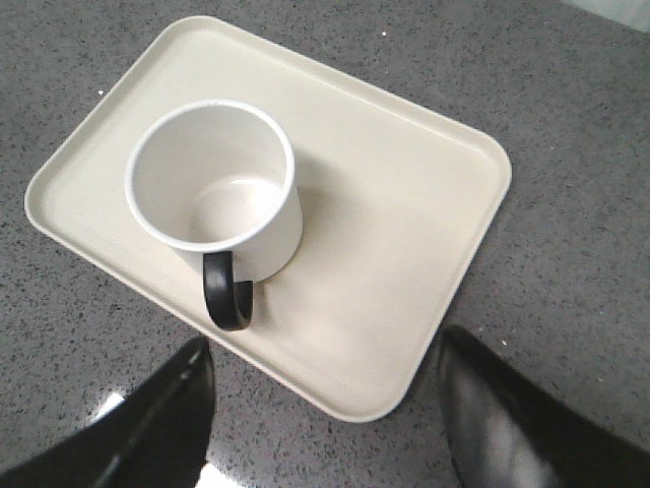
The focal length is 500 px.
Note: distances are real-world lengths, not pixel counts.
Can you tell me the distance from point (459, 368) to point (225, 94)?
351 millimetres

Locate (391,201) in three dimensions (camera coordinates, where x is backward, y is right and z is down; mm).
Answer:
(-357, 50, -22)

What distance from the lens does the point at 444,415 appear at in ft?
0.365

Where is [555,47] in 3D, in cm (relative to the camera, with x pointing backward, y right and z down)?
(-40.2, 18.5, -14.7)

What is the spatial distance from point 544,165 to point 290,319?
8.34 inches

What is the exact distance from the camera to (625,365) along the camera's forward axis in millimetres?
307

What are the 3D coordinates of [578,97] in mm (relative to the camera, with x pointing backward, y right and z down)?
(-382, 194, -102)

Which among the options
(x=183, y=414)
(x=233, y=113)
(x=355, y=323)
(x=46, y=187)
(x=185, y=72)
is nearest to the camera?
(x=183, y=414)

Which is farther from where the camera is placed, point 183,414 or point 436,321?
point 436,321

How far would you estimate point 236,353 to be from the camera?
0.313 metres

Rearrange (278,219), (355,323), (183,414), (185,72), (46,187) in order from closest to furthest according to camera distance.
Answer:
(183,414) → (278,219) → (355,323) → (46,187) → (185,72)

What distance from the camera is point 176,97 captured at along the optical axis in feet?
1.333

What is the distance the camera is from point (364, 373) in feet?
1.026

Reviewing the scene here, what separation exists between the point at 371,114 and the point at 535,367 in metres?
0.211

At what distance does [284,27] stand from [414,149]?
0.161 meters

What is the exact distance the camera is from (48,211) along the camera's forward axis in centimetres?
37.4

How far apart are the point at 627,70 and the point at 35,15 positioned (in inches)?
19.76

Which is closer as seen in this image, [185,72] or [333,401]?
[333,401]

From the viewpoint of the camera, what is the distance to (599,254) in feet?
1.096

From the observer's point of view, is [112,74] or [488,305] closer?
[488,305]

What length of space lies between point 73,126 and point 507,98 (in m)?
0.341

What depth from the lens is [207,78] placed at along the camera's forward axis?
411 mm

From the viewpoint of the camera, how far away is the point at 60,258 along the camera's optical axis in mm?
360
